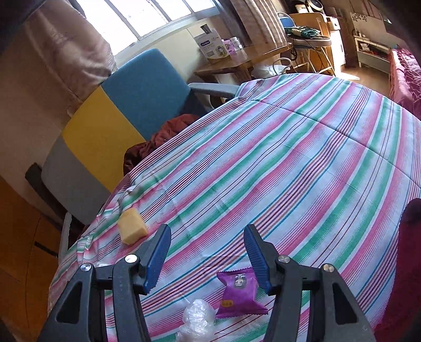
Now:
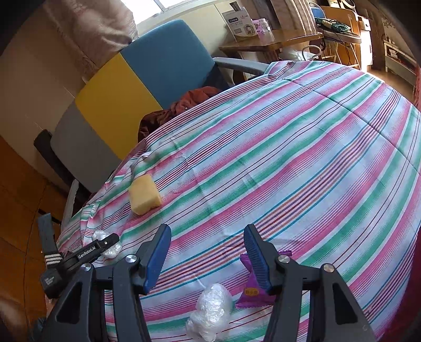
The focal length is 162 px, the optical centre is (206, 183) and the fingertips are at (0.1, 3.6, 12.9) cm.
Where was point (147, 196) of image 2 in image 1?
[135, 227]
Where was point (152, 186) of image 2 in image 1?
[138, 217]
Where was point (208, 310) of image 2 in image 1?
[191, 321]
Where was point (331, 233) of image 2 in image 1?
[300, 244]
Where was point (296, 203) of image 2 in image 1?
[265, 221]
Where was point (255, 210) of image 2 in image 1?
[228, 232]
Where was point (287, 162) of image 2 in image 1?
[255, 184]
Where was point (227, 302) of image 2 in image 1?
[210, 315]
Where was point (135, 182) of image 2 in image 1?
[123, 215]
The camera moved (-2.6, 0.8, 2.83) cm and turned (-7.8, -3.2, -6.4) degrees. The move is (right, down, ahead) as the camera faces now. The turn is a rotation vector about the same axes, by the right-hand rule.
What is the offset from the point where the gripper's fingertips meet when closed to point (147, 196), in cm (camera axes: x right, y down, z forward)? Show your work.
Same point in image 1: (135, 227)
Lens distortion: small
With the camera's turn undone = (135, 227) rotated by (7.8, 3.2, 6.4) degrees = (144, 196)
Shift in x = 144 - 147 = -3 px, too small to triangulate
Estimated depth: about 26.3 cm
Right of the camera: about -10.1 cm
Down from the camera: about 2.2 cm
From the fingertips = (right, down, depth) - fingertips = (-10.1, 2.2, 26.3) - (0.1, 3.6, 12.9) = (-10.2, -1.4, 13.4) cm
If I closed now, would that point be between the fingertips? no
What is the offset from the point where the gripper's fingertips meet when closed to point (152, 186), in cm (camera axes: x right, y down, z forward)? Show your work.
Same point in image 1: (138, 217)
Lens distortion: small
With the camera's turn undone = (138, 217) rotated by (7.8, 3.2, 6.4) degrees = (147, 187)
Shift in x = 147 - 152 = -5 px, too small to triangulate
Estimated depth: about 27.2 cm
Right of the camera: about -9.6 cm
Down from the camera: about 0.4 cm
From the fingertips = (right, down, depth) - fingertips = (-9.6, 0.4, 27.2) - (0.1, 3.6, 12.9) = (-9.7, -3.2, 14.3) cm
If I closed now, would that point be between the fingertips? no
